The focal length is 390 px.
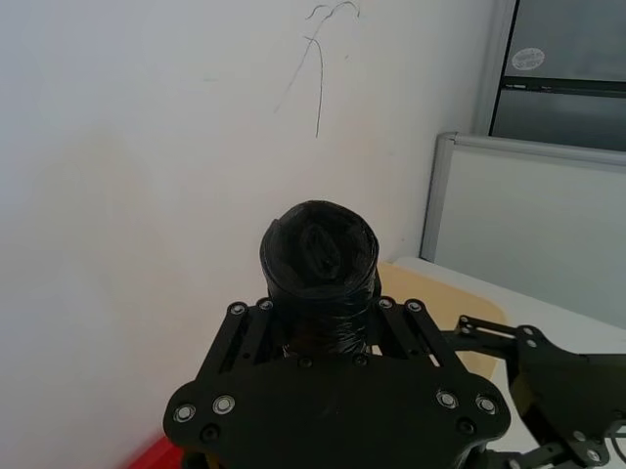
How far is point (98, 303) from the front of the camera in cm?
30.4

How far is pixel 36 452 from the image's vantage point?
297 millimetres

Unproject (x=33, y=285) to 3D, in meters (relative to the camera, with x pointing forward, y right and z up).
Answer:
(0.263, -0.193, -0.032)

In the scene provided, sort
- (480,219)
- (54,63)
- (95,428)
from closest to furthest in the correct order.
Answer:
(54,63)
(95,428)
(480,219)

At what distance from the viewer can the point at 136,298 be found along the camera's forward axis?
0.330 m

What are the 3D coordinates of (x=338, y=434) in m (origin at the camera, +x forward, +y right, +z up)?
(0.092, 0.006, -0.047)

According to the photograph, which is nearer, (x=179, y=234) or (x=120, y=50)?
(x=120, y=50)

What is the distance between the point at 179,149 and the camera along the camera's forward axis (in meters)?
0.325

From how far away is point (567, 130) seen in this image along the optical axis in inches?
35.75

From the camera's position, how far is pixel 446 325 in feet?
1.886

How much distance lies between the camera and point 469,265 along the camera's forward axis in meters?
0.855

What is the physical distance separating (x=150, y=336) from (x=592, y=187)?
740 mm

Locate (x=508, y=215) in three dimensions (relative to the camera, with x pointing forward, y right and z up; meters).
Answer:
(0.767, 0.389, 0.047)

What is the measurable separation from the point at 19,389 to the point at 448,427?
310mm

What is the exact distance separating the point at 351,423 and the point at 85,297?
272 millimetres

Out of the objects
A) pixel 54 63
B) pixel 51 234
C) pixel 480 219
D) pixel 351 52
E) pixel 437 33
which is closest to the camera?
pixel 54 63

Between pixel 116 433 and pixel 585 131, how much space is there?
3.505 feet

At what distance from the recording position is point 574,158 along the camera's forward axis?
675 millimetres

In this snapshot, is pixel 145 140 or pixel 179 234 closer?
pixel 145 140

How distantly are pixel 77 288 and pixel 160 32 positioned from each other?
7.94 inches

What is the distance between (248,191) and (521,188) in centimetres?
57.5

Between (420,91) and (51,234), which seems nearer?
(51,234)

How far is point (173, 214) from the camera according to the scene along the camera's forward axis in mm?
338
